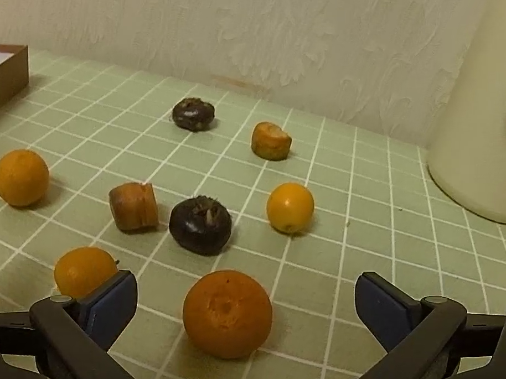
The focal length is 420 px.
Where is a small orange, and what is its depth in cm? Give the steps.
Pixel: (226, 309)
Edge pixels: (182, 314), (272, 314)
Apparent span = 272 − 182 = 90 px
Physical span ≈ 4.2 cm
Depth = focal length × physical span / apparent span = 420 × 4.2 / 90 = 19.6 cm
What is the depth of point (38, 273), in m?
0.214
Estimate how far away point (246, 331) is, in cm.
17.9
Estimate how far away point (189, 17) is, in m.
0.476
